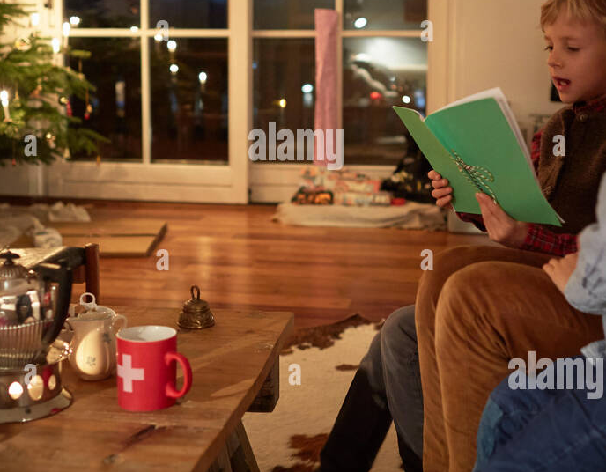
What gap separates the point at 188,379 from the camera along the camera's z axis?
104 centimetres

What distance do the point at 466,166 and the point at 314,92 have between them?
3250 mm

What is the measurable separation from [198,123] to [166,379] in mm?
3640

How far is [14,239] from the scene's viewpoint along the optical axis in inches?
135

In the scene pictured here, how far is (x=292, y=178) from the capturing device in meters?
4.52

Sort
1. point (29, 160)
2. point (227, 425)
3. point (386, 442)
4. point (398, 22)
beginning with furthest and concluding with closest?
point (398, 22), point (29, 160), point (386, 442), point (227, 425)

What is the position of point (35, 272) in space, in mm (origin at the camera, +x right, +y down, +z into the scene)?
(-312, 42, 1021)

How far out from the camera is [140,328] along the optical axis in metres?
1.07

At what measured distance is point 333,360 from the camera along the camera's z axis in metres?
2.17

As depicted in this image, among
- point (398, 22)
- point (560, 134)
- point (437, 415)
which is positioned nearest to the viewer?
point (437, 415)

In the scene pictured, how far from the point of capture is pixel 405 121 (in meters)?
1.35

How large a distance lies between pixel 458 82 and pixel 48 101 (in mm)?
1986

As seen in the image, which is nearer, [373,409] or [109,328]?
[109,328]

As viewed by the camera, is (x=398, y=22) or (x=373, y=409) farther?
(x=398, y=22)

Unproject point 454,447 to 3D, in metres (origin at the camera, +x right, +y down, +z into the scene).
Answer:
(0.19, 0.27, 1.13)

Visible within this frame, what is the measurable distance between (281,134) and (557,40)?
3.25 meters

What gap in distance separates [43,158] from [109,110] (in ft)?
3.09

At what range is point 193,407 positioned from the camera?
3.36 feet

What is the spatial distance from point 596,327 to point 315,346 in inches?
47.4

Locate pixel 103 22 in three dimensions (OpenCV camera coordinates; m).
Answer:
(-1.05, -1.12, 4.51)

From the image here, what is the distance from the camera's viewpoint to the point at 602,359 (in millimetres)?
967

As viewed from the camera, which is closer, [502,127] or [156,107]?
[502,127]

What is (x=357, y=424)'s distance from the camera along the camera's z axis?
1.39m
